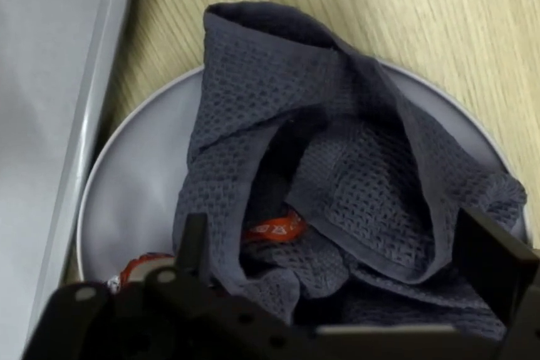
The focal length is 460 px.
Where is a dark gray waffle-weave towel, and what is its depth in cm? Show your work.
Position in the image: (315, 143)
Opposite edges: (189, 149), (524, 198)
Span in the image = √((524 − 189)² + (198 − 149)²) = 339 px
True span ≈ 17.0 cm
Distance from the camera = focal length × true span ÷ span in the image = 460 × 17.0 ÷ 339 = 23.1 cm
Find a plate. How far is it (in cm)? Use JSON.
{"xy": [137, 176], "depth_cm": 27.4}
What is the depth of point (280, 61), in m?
0.206
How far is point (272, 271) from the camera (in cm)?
23.4
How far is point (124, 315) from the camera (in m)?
0.106
